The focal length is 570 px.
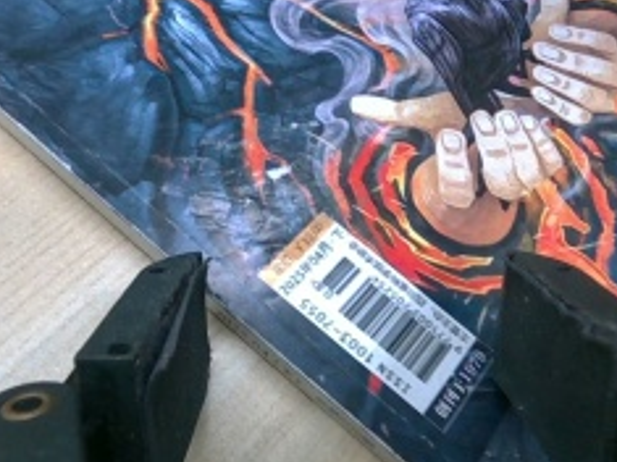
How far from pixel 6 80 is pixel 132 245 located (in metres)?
0.040

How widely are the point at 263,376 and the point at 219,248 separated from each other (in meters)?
0.026

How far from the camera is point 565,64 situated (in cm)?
16.6

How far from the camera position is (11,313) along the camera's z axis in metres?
0.118

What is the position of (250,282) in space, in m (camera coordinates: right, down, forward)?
(-0.010, 0.009, 0.101)

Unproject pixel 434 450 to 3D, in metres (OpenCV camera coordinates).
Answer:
(0.025, 0.043, 0.111)

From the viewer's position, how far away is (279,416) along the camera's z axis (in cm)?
11.7

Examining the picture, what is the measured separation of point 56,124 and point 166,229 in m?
0.030

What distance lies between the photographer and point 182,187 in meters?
0.104

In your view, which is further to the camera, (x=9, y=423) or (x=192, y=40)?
(x=192, y=40)

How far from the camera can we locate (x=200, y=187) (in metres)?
0.105

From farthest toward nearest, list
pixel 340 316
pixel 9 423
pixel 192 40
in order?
1. pixel 192 40
2. pixel 340 316
3. pixel 9 423

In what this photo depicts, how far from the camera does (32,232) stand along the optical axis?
0.414ft

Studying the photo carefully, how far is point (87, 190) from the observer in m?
0.104

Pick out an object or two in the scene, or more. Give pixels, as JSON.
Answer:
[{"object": "barcode sticker", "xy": [382, 321]}]

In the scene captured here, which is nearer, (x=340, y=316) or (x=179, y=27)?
(x=340, y=316)

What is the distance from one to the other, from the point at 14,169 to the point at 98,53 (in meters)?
0.030

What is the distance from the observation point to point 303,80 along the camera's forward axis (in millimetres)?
130
